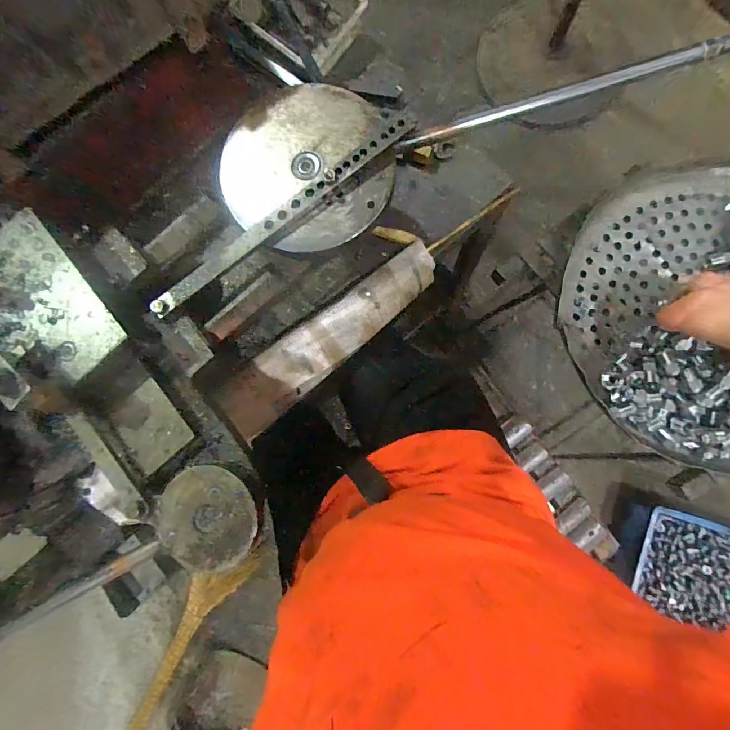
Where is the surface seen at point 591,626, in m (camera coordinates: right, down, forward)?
(0.114, 0.132, 0.202)

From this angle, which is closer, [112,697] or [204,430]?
[204,430]

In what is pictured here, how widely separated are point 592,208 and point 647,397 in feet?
0.867

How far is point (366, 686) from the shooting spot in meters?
0.214

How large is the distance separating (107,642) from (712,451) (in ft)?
5.573

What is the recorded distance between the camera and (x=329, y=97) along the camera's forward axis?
44.4 cm

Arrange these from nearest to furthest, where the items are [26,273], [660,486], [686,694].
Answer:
[686,694] → [26,273] → [660,486]

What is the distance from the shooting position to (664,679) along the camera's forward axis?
0.553 feet

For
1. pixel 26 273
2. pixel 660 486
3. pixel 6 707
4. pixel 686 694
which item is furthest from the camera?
pixel 6 707

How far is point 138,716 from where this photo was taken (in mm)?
1248

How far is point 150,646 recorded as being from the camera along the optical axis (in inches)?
51.98

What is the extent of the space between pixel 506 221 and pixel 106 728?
1987mm

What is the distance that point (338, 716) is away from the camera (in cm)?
20.6

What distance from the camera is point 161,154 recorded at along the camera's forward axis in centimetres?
55.8

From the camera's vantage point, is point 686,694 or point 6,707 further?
point 6,707

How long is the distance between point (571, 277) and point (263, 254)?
40.4 centimetres

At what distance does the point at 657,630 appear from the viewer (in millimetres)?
203

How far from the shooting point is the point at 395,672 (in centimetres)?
21.2

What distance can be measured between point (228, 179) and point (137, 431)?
288mm

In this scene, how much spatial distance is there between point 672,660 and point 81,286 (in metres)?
0.515

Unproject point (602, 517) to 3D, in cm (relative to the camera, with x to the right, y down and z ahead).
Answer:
(68.7, 44.1, 116.2)

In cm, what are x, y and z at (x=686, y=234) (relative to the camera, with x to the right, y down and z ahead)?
(43.3, -17.6, 54.0)
